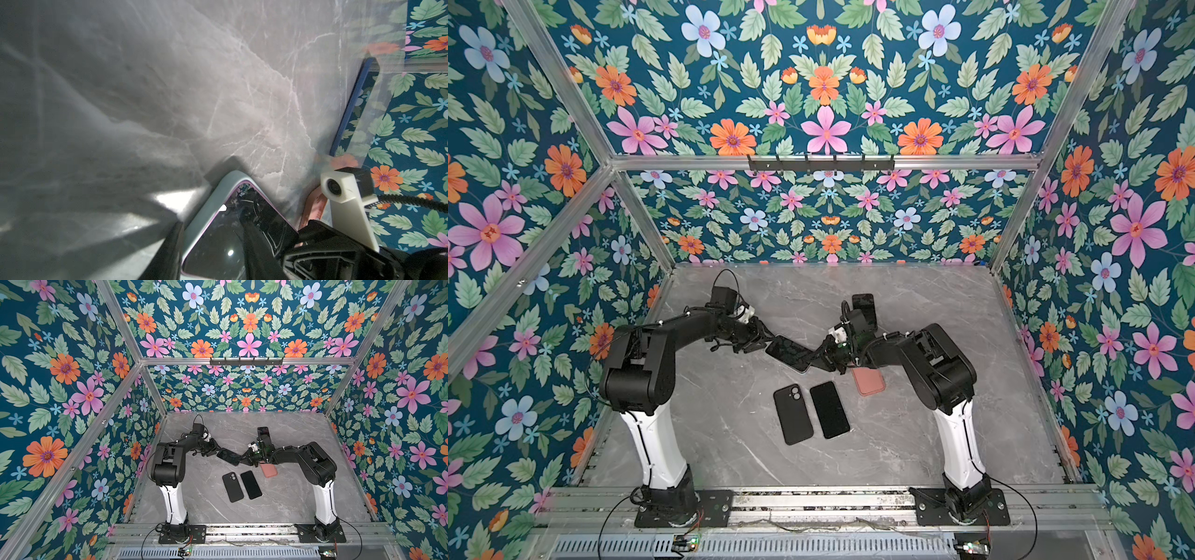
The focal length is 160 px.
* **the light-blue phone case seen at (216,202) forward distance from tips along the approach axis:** 12 mm.
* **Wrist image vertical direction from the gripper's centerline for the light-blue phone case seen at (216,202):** Up.
